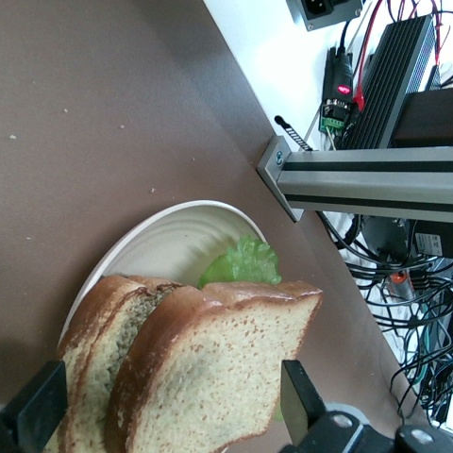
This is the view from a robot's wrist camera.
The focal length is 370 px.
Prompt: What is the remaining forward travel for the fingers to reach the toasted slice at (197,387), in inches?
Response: 0.6 inches.

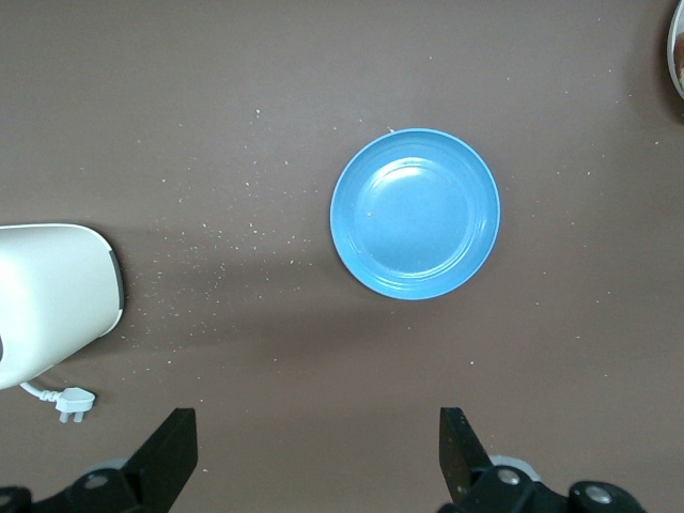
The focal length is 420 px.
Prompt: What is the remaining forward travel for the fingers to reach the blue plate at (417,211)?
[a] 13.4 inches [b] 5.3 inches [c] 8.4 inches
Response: a

